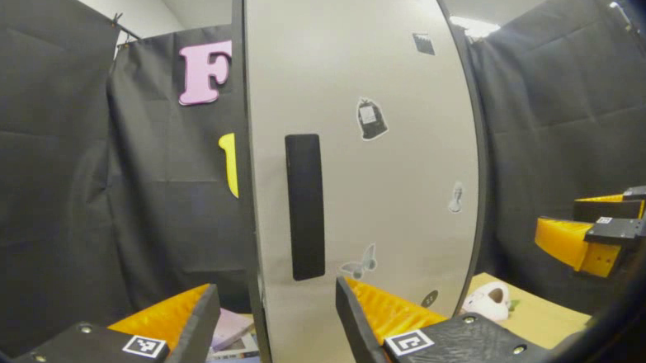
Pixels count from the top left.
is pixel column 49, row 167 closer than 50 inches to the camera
yes
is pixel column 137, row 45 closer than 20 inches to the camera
no
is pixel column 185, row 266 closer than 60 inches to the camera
yes
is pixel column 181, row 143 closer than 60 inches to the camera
yes
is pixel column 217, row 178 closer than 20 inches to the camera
no
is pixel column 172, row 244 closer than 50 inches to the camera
yes
